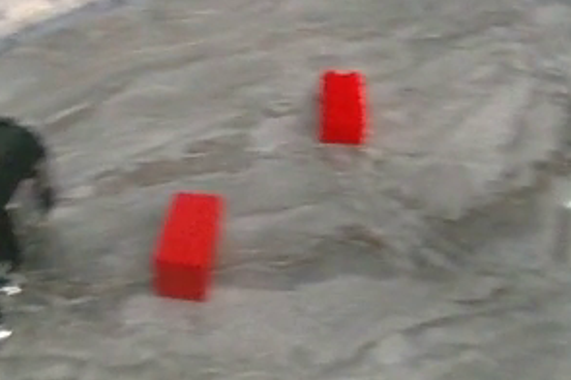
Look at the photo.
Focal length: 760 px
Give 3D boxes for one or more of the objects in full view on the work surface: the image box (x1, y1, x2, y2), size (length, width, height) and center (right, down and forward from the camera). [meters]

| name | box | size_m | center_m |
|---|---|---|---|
| red block | [153, 192, 223, 301] | [0.057, 0.032, 0.031] | [-0.055, 0.034, 0.437] |

